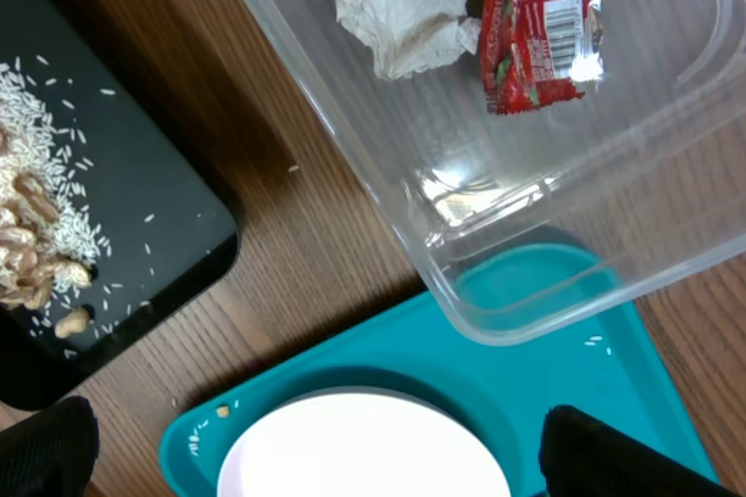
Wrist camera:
Are my jaws positioned on the left of the red wrapper at pixel (541, 32)? Answer in JSON.
Answer: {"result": true}
Is the black tray at pixel (141, 183) to the left or right of the red wrapper at pixel (541, 32) in the image? Answer in JSON.
Answer: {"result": "left"}
Which way in the image should the gripper move, vertically, to back off from the red wrapper at pixel (541, 32)? Reply with up or down. Answer in JSON.
Answer: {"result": "down"}
